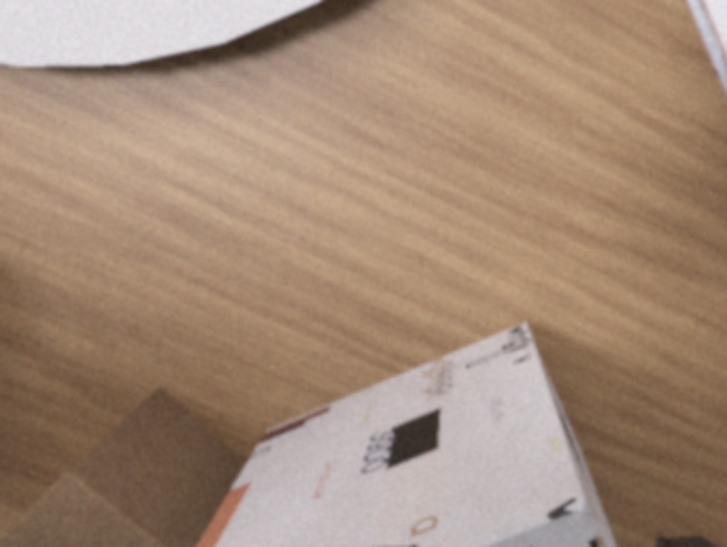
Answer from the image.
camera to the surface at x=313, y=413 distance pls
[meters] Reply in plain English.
It's about 0.194 m away.
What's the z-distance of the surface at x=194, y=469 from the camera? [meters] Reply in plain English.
The surface at x=194, y=469 sits about 0.183 m away.
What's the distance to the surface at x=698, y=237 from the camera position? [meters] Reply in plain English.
The surface at x=698, y=237 sits about 0.176 m away.
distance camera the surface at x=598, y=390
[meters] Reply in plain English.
The surface at x=598, y=390 sits about 0.187 m away.
